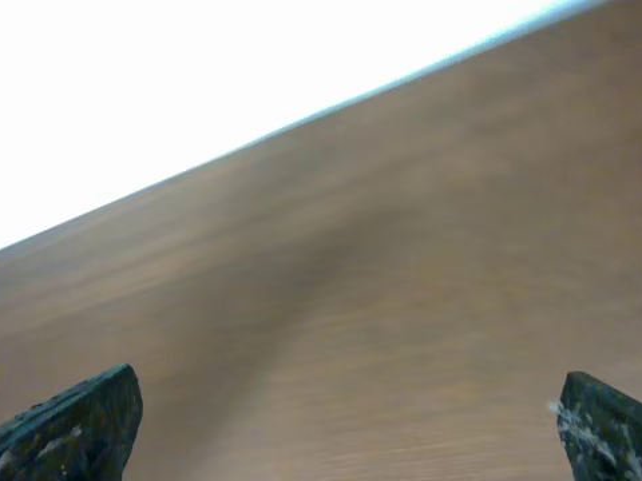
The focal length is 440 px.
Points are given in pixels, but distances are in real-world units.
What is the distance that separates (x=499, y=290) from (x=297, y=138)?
0.27m

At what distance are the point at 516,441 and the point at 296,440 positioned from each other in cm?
17.1

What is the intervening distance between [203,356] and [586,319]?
0.34 meters

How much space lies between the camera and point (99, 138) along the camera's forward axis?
49.7 centimetres

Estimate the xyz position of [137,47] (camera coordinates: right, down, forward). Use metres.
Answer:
(-0.165, -0.175, 0.402)

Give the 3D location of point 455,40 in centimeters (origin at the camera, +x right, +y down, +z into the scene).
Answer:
(13.5, -20.1, 42.4)

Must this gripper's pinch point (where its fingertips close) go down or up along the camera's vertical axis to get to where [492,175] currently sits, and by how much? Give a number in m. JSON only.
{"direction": "up", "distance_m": 0.090}

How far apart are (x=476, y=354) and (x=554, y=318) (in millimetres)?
61

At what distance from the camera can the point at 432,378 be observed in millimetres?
324

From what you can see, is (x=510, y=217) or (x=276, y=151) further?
(x=276, y=151)

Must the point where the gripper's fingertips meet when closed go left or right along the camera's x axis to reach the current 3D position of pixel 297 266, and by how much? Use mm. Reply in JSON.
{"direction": "left", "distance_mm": 28}

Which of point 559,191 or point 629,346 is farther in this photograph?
point 559,191

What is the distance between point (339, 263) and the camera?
1.312 feet

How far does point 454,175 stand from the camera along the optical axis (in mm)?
378

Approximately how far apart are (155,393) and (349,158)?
0.30m

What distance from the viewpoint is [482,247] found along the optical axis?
34.2 centimetres

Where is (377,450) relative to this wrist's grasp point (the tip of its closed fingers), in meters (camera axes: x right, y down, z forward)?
(0.036, 0.124, 0.229)

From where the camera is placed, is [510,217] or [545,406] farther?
[510,217]

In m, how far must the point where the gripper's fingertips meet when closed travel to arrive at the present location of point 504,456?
0.25

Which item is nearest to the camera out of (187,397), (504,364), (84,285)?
(504,364)

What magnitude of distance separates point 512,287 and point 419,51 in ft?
0.85

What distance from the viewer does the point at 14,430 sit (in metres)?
0.07

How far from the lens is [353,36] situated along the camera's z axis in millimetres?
412

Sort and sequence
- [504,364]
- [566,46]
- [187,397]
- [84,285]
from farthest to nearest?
[84,285], [187,397], [566,46], [504,364]

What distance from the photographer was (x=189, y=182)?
54.2 cm

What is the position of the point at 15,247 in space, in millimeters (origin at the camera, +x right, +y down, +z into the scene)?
(-448, 11, 670)

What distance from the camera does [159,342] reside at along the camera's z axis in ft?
1.53
